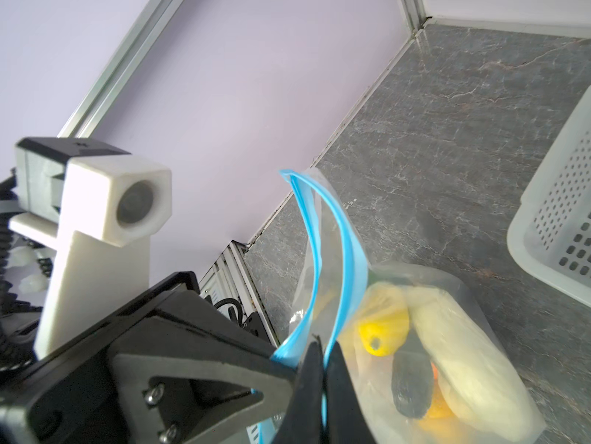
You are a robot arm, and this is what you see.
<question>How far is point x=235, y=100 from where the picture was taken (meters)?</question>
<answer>That's 0.526 m.</answer>
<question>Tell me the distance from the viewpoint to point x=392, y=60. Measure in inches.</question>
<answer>Around 22.6 in.</answer>
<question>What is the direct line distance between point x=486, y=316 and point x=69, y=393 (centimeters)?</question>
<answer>Best guess: 39.6 cm.</answer>
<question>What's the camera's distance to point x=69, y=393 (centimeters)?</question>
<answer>Its depth is about 10.5 cm.</answer>
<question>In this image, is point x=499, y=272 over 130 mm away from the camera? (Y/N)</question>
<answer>Y.</answer>
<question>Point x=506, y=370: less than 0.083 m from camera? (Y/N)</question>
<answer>N.</answer>
